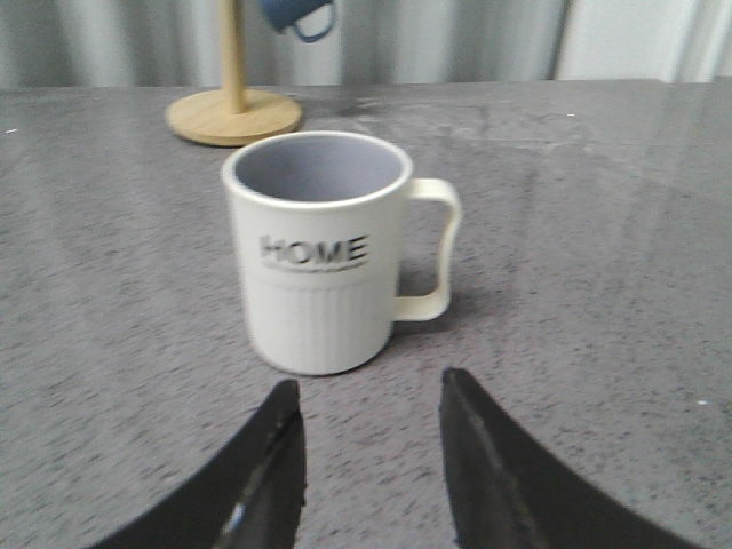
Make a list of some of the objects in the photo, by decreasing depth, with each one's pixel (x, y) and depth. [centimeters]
wooden mug stand: [232, 114], 55.1 cm
white mug: [316, 216], 22.6 cm

